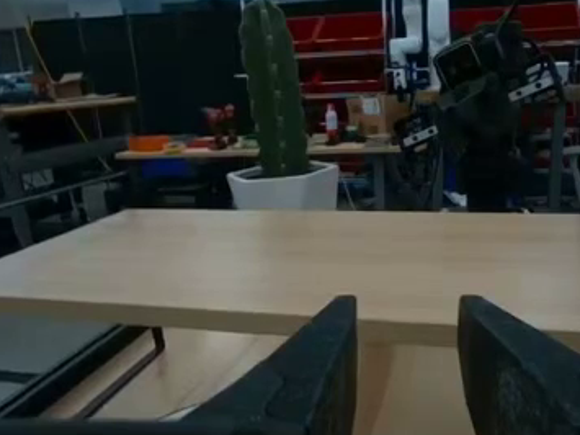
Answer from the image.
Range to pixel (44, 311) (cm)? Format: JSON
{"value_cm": 31.8}
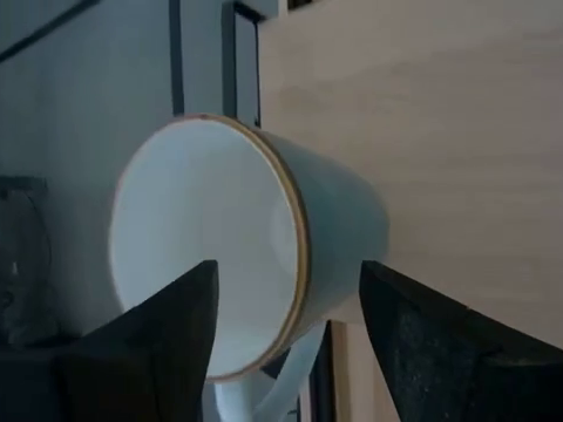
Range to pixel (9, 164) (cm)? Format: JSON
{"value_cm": 196.5}
